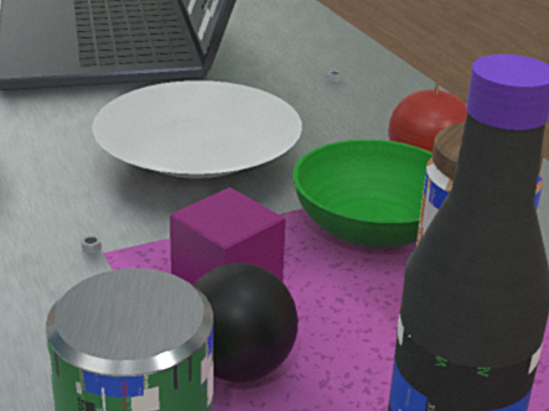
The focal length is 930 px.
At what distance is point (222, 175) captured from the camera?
2.411 ft

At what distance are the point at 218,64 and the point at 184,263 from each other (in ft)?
1.257

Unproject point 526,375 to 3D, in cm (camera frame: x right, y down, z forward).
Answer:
(10.3, 7.0, 38.9)

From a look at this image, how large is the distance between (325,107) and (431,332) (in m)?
0.497

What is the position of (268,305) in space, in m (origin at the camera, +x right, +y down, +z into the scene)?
(-0.003, 0.054, 0.500)

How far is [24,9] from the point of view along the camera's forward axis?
1026 millimetres

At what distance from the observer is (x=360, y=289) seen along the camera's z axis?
2.014 feet

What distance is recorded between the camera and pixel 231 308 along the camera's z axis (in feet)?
1.623

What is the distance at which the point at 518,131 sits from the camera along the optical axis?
0.340 m

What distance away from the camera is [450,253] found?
0.367 meters

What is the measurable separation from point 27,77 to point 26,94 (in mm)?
18

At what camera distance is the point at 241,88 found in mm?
831

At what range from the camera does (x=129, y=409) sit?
0.389 m

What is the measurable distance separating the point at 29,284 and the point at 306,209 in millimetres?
194
